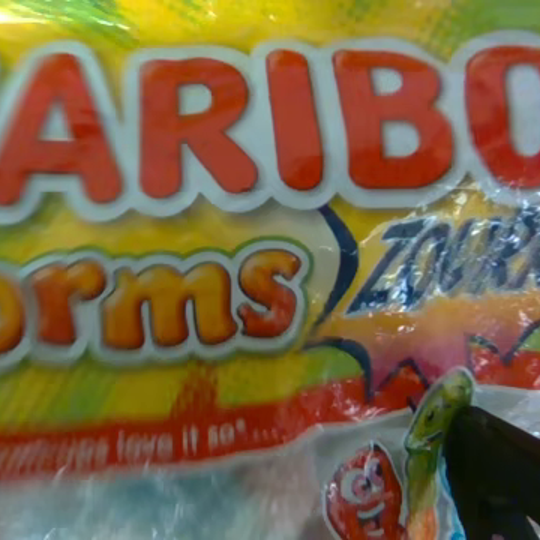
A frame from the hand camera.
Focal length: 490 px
the Haribo bag at (233, 225) offset from fingertips: Right 0.2 inches, then up 1.9 inches, then back 0.3 inches
